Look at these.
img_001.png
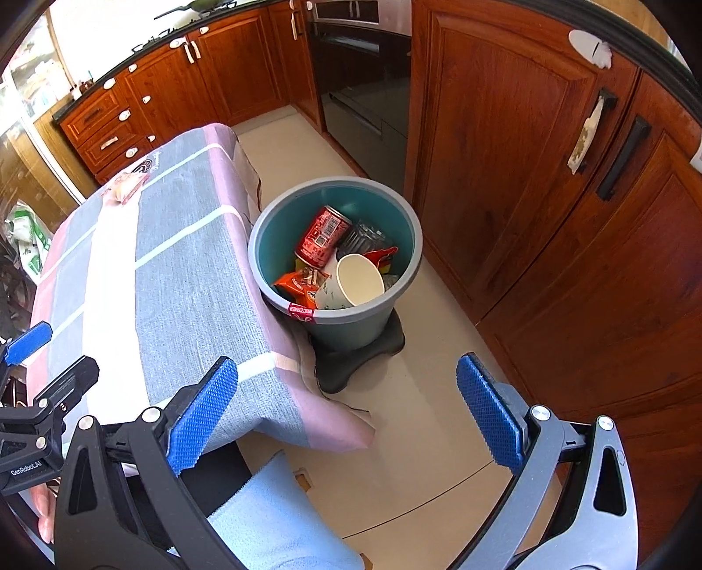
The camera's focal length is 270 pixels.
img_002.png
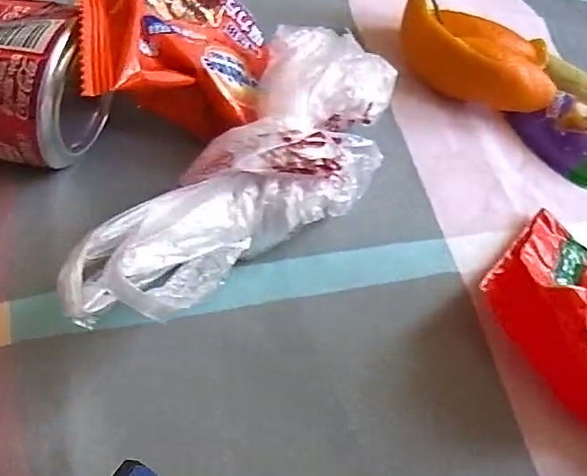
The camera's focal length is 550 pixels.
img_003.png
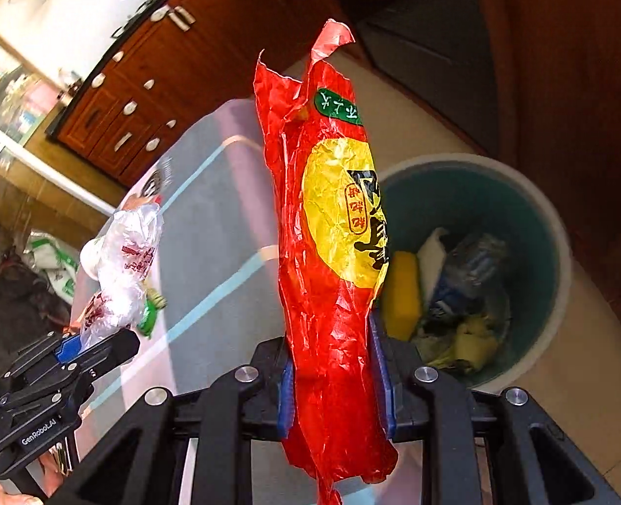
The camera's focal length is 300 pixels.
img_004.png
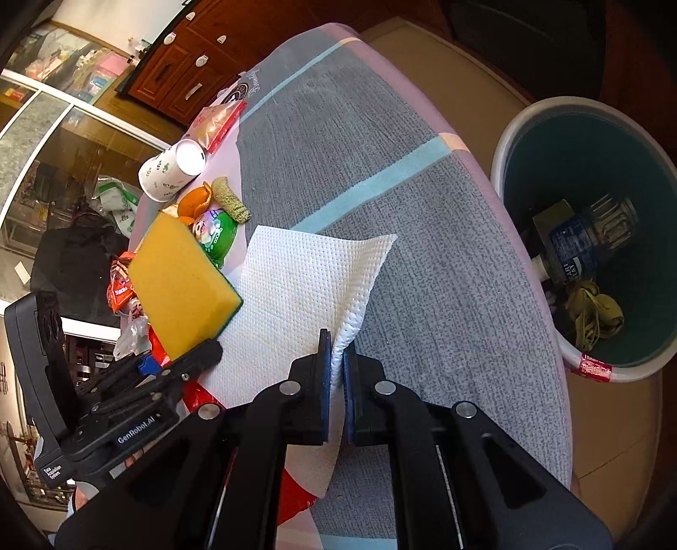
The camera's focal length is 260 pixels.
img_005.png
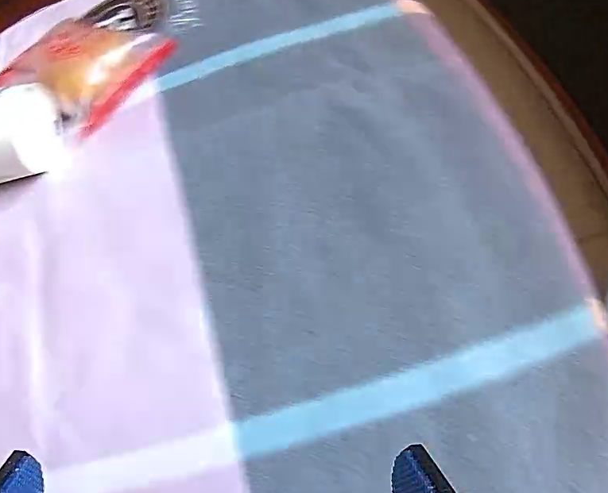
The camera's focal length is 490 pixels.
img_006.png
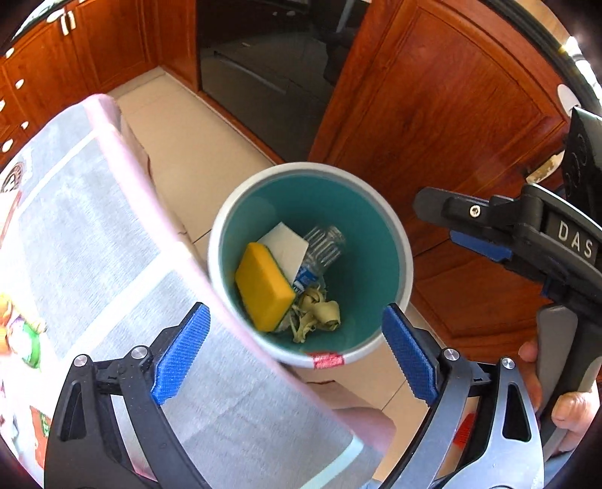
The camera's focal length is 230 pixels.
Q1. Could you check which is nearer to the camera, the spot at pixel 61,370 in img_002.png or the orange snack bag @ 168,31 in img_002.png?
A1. The spot at pixel 61,370 in img_002.png is closest.

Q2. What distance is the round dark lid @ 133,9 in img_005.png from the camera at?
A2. Looks like 32.0 cm.

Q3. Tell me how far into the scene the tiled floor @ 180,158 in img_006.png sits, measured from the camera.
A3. Somewhere near 73.0 cm.

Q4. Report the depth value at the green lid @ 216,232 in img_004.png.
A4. About 19.9 cm from the camera.

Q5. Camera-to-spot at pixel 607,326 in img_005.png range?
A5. 17.8 cm.

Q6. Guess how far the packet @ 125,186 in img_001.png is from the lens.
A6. It's about 36.5 cm away.

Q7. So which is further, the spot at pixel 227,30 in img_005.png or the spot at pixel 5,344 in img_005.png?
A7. Probably the spot at pixel 227,30 in img_005.png.

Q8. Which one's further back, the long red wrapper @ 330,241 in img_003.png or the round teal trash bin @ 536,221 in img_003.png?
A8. The round teal trash bin is more distant.

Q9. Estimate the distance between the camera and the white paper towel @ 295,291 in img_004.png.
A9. Approximately 15.2 cm.

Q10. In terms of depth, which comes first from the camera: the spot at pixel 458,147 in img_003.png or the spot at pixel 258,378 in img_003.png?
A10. The spot at pixel 258,378 in img_003.png is the nearer one.

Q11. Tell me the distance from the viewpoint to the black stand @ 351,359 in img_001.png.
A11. 57.1 cm from the camera.

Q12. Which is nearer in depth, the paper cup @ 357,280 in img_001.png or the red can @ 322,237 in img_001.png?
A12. It looks like the paper cup is nearer.

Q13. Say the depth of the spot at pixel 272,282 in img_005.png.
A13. That's 20.5 cm.

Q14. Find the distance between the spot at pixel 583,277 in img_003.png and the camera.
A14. 43.5 cm.

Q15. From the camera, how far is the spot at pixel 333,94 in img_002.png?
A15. Its depth is about 19.7 cm.

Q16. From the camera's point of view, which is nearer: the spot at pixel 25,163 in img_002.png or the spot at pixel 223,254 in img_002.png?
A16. The spot at pixel 223,254 in img_002.png, I think.

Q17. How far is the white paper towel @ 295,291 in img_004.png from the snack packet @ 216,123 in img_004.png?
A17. I get 26.4 cm.

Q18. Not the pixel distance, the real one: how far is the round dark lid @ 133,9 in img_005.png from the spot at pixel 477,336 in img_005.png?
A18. Roughly 31.7 cm in a straight line.

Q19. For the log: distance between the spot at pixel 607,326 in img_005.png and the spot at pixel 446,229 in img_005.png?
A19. About 8.3 cm.

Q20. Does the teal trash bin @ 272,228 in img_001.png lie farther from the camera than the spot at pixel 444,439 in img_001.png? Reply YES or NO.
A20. NO

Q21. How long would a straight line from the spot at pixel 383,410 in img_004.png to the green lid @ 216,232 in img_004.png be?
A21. The distance is about 18.7 cm.

